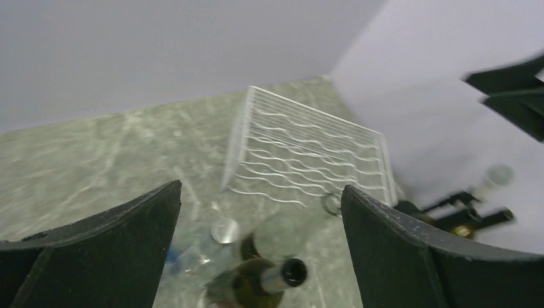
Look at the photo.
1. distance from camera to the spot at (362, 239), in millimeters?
The spot at (362, 239) sits about 115 millimetres away.
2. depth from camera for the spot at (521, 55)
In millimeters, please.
It's roughly 633 millimetres from the lens.
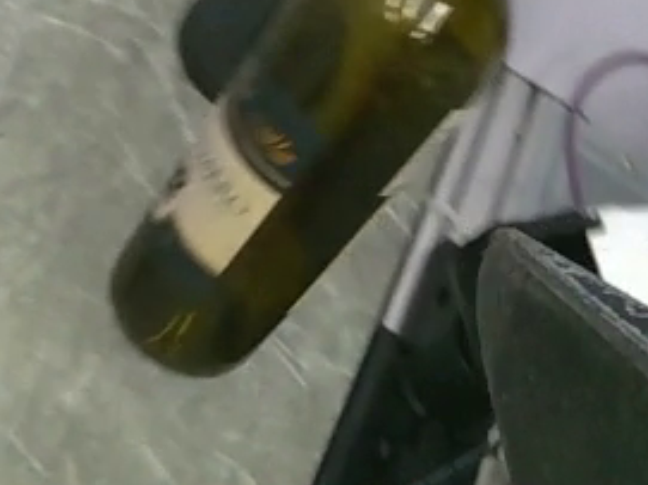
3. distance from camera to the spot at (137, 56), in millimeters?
The spot at (137, 56) sits about 646 millimetres away.
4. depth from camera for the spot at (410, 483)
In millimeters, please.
It's roughly 571 millimetres from the lens.
